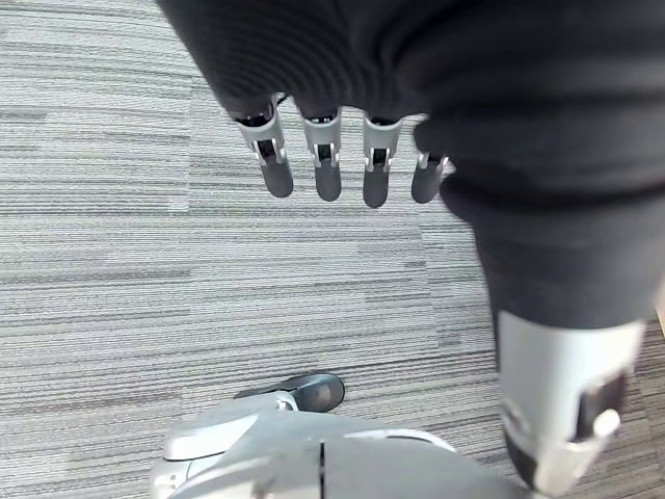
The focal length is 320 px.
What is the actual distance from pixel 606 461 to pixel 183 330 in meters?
0.844

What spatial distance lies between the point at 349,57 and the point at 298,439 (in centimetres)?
11.0

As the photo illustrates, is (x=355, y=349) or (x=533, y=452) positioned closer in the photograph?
(x=533, y=452)

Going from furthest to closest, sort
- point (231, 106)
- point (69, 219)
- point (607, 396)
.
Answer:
point (69, 219) → point (231, 106) → point (607, 396)

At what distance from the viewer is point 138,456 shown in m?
0.498

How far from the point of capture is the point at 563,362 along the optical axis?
0.061 meters

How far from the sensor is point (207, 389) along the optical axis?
51.7 cm

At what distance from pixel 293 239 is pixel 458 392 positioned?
43.2 cm

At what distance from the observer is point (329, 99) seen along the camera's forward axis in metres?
0.085

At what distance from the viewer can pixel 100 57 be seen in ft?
1.907

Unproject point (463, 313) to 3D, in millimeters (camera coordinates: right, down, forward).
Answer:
(242, 88, 635)

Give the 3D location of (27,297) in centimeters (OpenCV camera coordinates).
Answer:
(-47.4, 4.5, 49.3)

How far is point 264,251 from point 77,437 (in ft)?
1.260

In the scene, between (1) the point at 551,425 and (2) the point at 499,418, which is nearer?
(1) the point at 551,425

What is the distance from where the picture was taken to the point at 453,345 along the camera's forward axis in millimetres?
631

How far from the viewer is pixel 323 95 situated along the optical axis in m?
0.084

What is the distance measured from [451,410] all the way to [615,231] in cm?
66.6

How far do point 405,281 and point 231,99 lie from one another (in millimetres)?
544

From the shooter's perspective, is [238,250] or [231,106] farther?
[238,250]

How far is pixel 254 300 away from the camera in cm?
54.8

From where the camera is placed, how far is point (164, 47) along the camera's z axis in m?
0.604

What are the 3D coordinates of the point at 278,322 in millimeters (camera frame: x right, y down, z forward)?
(-103, 92, 549)

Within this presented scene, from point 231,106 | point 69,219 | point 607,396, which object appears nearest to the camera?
point 607,396
